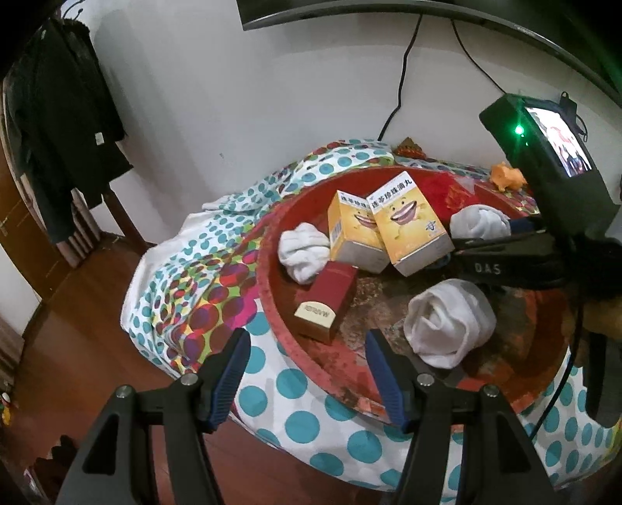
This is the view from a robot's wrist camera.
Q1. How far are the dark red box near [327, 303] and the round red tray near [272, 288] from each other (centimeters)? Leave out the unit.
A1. 4.5

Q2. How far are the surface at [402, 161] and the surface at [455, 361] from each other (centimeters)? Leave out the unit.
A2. 38.6

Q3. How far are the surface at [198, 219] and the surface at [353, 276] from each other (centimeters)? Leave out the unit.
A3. 54.7

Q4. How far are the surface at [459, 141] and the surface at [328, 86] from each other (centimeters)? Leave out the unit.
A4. 28.3

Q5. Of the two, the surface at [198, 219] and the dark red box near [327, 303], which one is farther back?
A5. surface at [198, 219]

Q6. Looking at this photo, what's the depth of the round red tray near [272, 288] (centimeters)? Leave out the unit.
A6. 18.6

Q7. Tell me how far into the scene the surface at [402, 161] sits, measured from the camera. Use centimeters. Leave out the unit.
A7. 39.5

